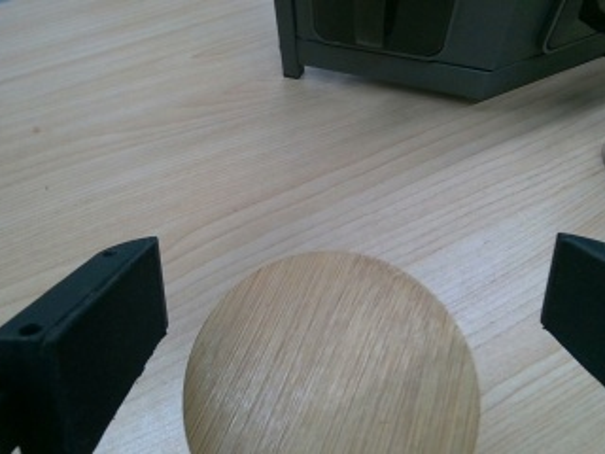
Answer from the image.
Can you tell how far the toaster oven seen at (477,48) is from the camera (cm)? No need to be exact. Around 23 centimeters
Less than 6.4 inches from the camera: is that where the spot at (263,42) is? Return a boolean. False
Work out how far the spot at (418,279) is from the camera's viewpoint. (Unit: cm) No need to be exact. Around 19 centimeters
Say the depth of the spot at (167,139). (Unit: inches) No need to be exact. Around 10 inches
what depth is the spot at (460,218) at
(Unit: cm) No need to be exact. Around 20 centimeters
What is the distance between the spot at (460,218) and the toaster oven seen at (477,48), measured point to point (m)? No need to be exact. Around 0.10 meters
